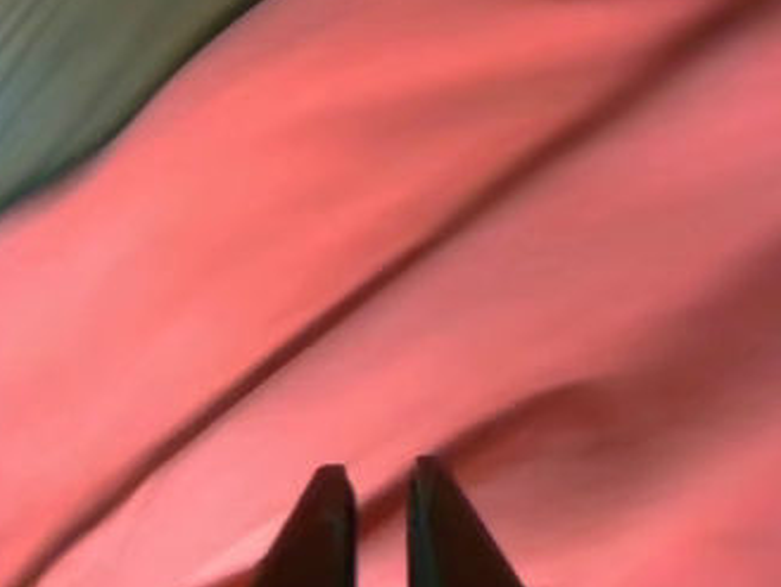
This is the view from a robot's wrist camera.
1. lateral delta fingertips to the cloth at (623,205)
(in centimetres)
5.4 centimetres right
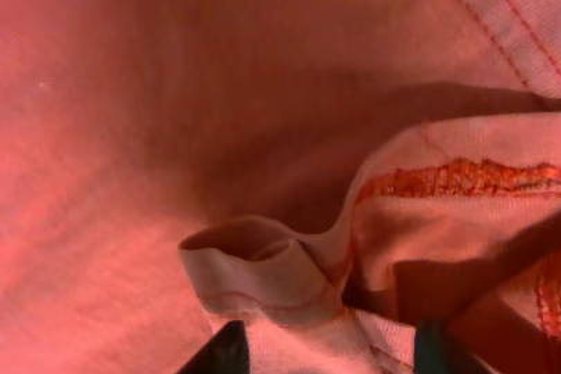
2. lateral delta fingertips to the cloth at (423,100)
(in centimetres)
2.1 centimetres right
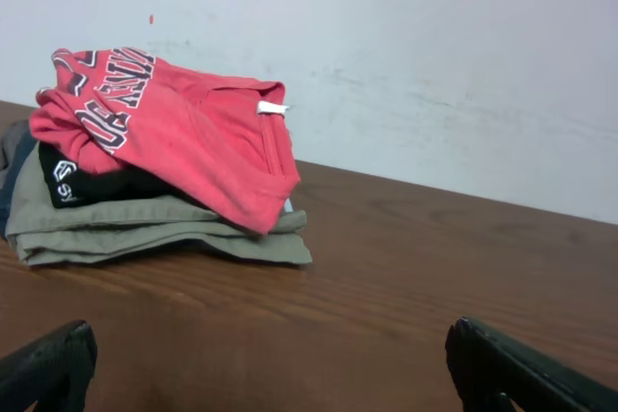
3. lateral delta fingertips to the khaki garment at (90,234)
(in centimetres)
15.1 centimetres left
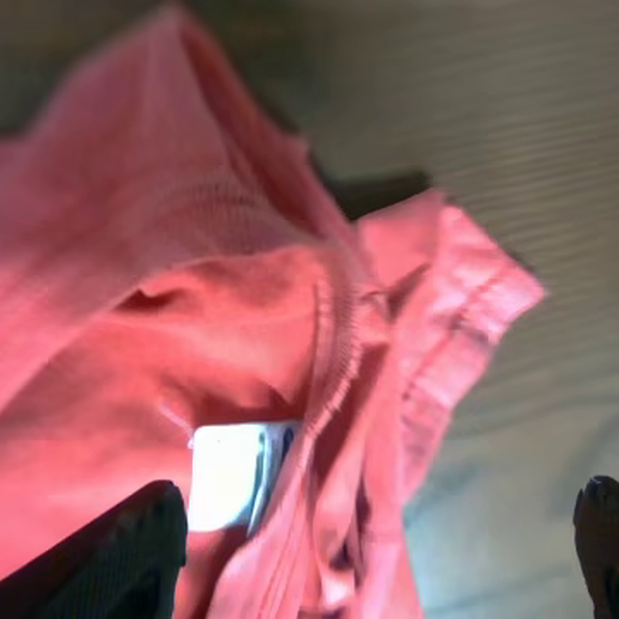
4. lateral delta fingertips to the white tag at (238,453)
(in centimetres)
5.0 centimetres left
